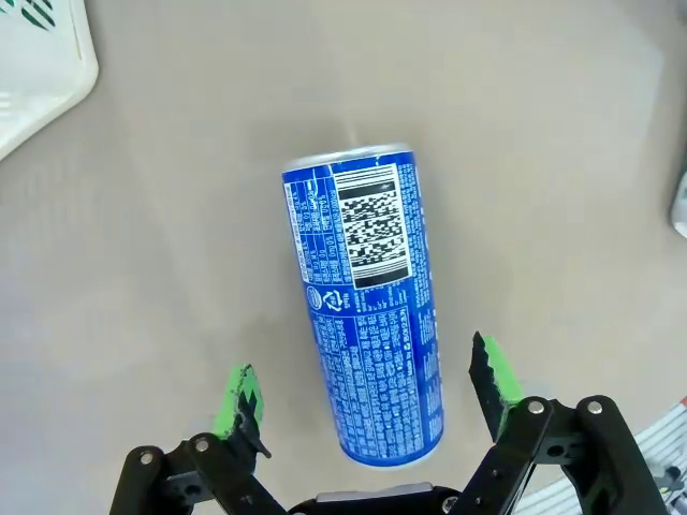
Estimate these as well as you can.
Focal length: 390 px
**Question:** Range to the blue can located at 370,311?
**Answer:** ~5.3 inches

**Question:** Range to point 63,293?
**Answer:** ~7.0 inches

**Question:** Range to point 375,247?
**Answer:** ~5.1 inches

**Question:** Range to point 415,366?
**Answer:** ~5.6 inches

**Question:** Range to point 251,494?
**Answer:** ~2.9 inches

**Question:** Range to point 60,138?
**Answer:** ~6.3 inches

